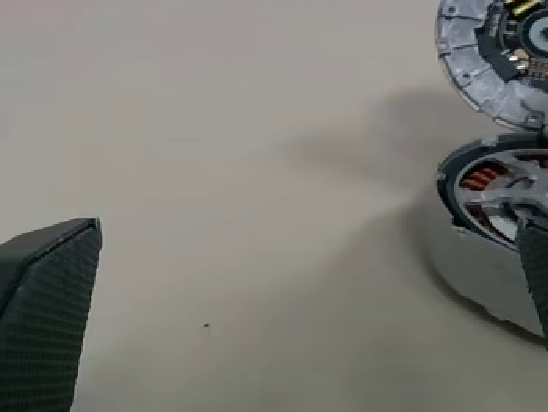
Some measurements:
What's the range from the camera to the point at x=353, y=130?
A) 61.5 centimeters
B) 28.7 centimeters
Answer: B
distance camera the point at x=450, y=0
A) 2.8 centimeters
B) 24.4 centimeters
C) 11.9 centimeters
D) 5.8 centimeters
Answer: B
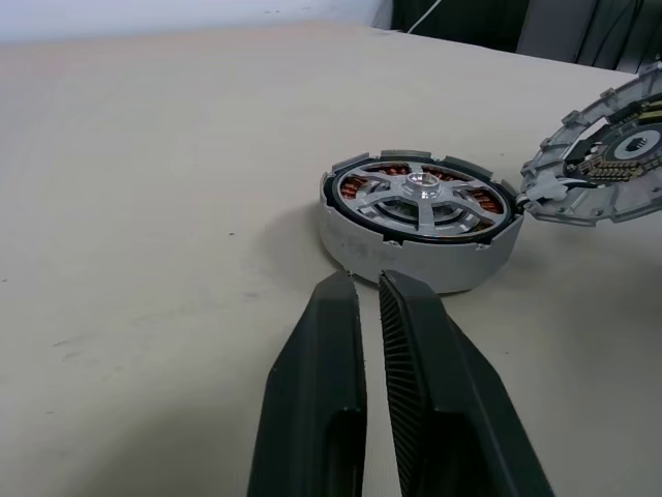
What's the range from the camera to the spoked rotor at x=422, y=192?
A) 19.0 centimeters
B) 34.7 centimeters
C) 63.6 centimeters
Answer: A
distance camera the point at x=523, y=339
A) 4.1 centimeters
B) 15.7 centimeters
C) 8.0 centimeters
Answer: B
